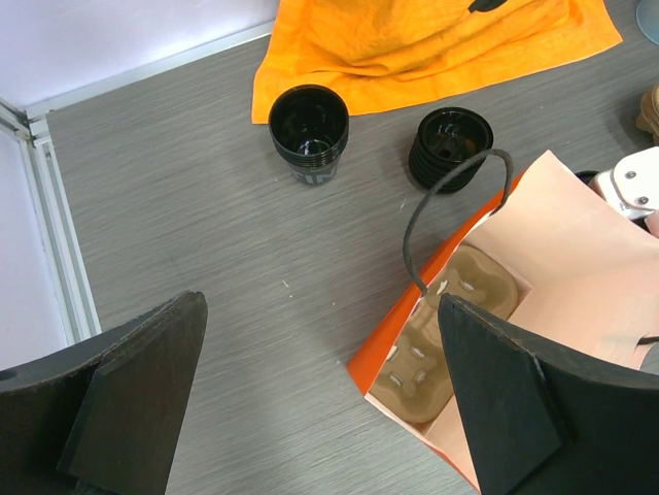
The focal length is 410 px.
How far left or right of the fingertips is the cardboard carrier (centimetres)? Reply in plain English.
It's 21.3 centimetres right.
What forward distance along the gripper's pointing direction separates the fingertips from the cup at (307,121) (centimetres)? Reply in plain English.
Close to 35.6 centimetres.
Would a 30 centimetres advance of the TCP along its approach vector fall short of the cardboard carrier? Reply YES or NO.
NO.
Q: lateral offset of the cup at (307,121) from the end effector's fingertips. (Unit: centimetres) Reply in plain English.
Probably 2.2 centimetres left.
